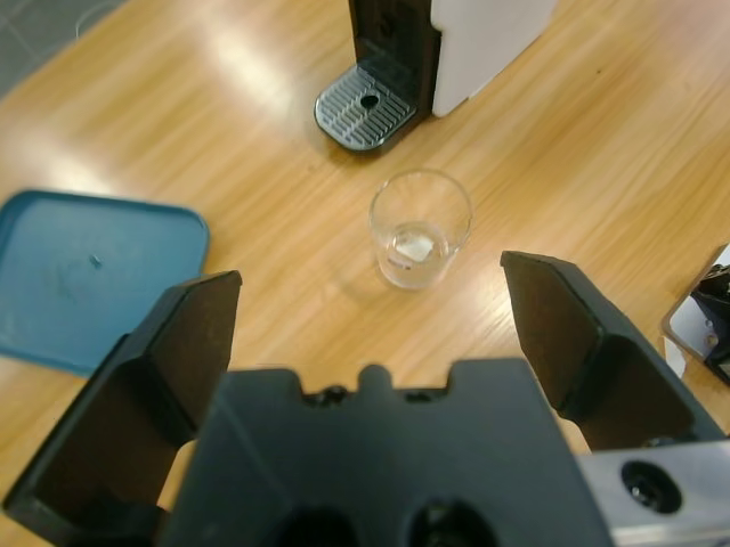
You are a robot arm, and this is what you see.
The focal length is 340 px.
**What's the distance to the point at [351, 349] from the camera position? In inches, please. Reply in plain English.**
In this image, the depth of the point at [351, 349] is roughly 11.7 inches.

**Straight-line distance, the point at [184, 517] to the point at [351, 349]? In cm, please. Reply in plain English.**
The Euclidean distance from the point at [184, 517] to the point at [351, 349] measures 25.7 centimeters.

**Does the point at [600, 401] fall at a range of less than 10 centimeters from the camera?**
yes

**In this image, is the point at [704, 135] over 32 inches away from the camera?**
no

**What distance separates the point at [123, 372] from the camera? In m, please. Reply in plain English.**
The range from the camera to the point at [123, 372] is 0.070 meters.

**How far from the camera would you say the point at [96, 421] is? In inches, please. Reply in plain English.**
Along the camera's viewing axis, the point at [96, 421] is 2.5 inches out.

